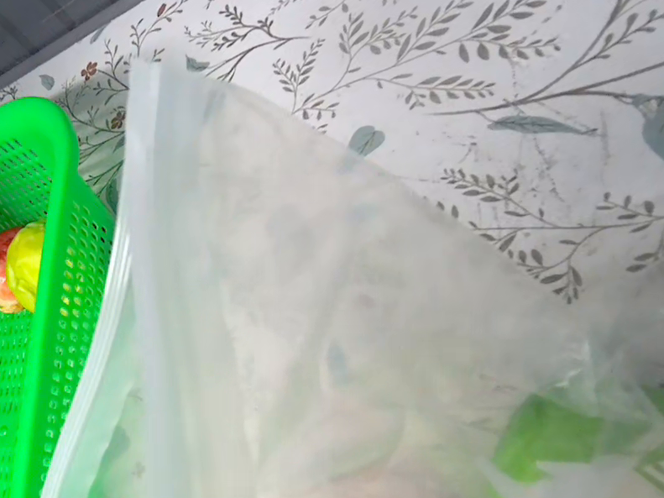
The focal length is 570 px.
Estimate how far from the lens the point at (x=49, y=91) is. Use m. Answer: The point at (x=49, y=91) sits 0.492 m from the camera.
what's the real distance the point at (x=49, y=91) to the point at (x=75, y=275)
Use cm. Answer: The segment joining the point at (x=49, y=91) and the point at (x=75, y=275) has a length of 27.7 cm.
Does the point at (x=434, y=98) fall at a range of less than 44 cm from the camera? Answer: yes
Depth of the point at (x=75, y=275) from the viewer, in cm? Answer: From where the picture was taken, the point at (x=75, y=275) is about 29.3 cm away.
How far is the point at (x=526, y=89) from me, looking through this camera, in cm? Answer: The point at (x=526, y=89) sits 32.9 cm from the camera.
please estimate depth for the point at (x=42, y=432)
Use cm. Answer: The depth of the point at (x=42, y=432) is 24.4 cm.
